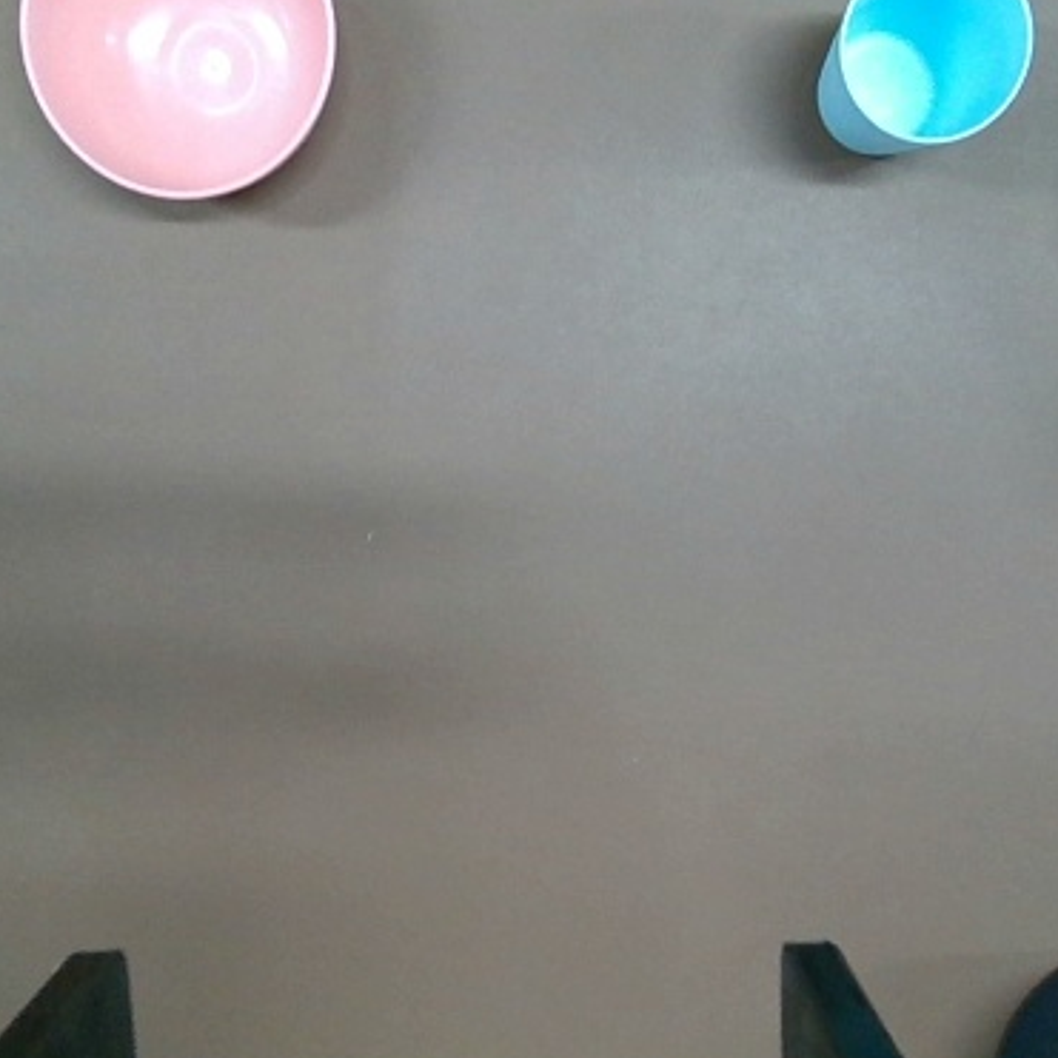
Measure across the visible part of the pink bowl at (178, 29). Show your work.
Real size ≈ 13.2 cm
Edges: (21, 34), (335, 34)
Apparent size = 335 - 21 = 314 px
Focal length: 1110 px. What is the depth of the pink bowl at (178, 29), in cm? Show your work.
Distance = focal length · real size / apparent size = 1110 · 13.2 / 314 = 46.7 cm
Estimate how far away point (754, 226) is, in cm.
52.1
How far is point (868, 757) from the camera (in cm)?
56.5
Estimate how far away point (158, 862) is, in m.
0.58
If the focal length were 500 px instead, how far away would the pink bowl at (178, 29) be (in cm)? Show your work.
Distance = focal length · real size / apparent size = 500 · 13.2 / 314 = 21.0 cm
